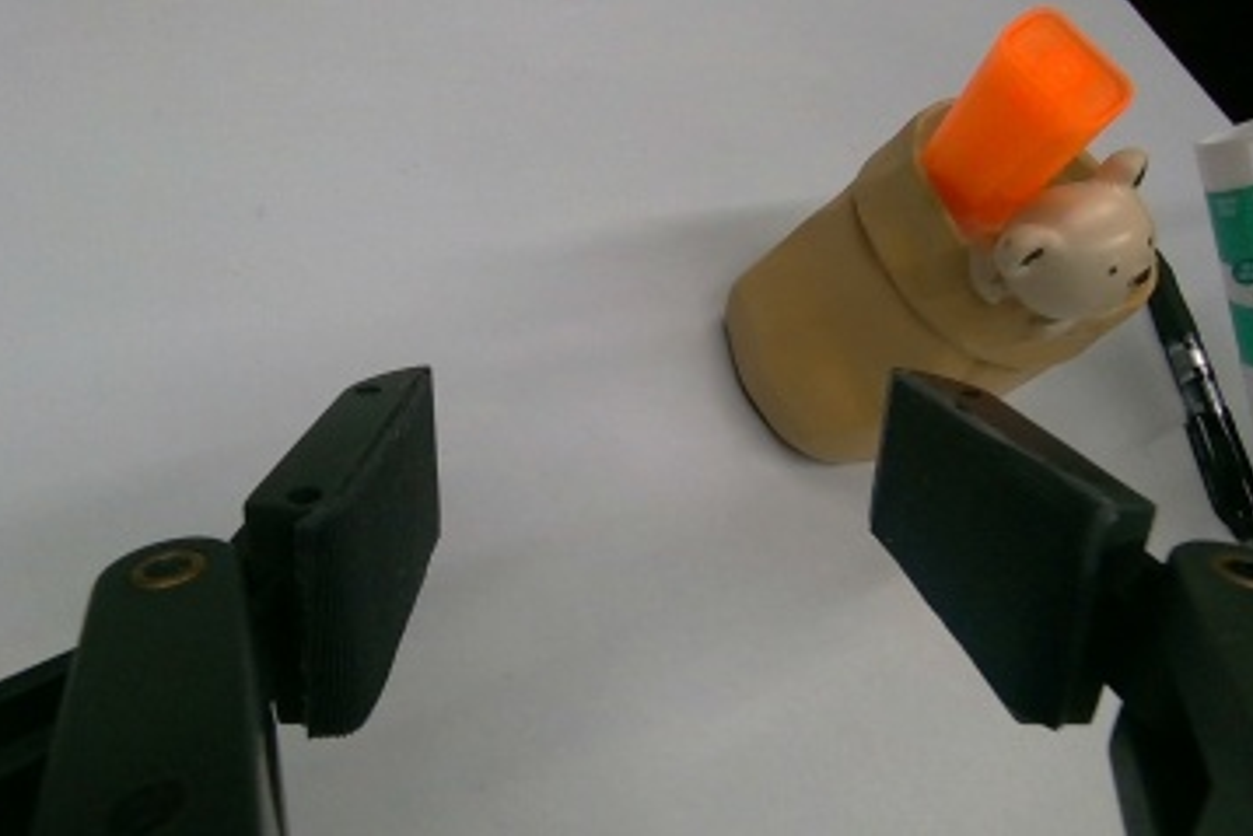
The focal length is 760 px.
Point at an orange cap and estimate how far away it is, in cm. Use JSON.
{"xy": [1044, 92], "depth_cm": 13.0}
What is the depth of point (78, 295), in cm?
16.8
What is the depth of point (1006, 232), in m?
0.143
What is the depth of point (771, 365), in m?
0.206
